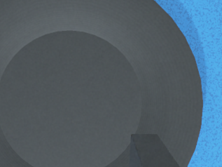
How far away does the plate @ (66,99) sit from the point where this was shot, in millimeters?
260 mm from the camera.
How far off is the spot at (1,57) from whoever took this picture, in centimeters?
Depth: 25.5 cm.
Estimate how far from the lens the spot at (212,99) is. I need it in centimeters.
Roughly 27.6 cm.
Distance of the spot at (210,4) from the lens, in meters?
0.282 m.
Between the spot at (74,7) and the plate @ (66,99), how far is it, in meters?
Around 0.063 m, point to point.
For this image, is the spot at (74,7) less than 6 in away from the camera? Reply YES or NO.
NO
